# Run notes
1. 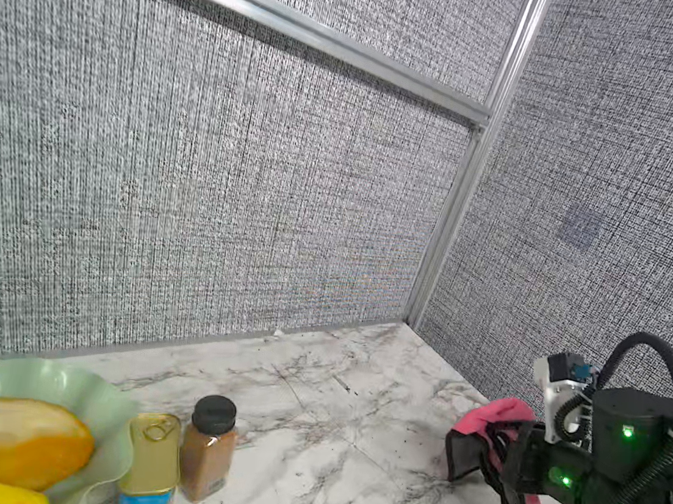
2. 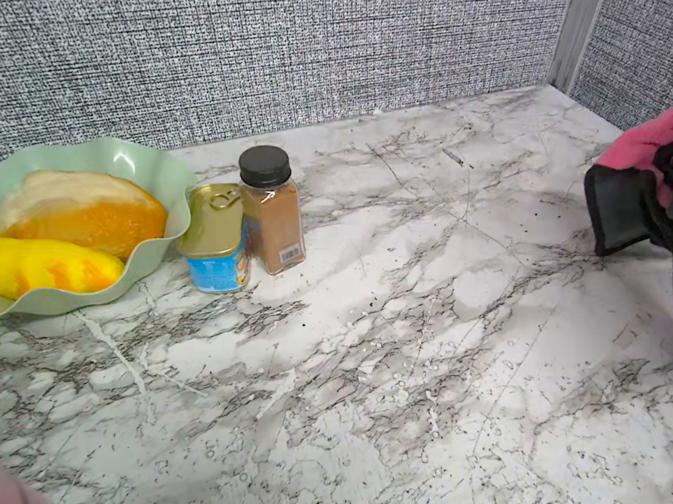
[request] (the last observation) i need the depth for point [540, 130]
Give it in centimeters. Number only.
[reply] 61.3
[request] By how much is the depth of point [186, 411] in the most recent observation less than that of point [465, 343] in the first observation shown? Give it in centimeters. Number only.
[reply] 59.9
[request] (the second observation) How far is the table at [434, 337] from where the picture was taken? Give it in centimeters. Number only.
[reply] 34.3
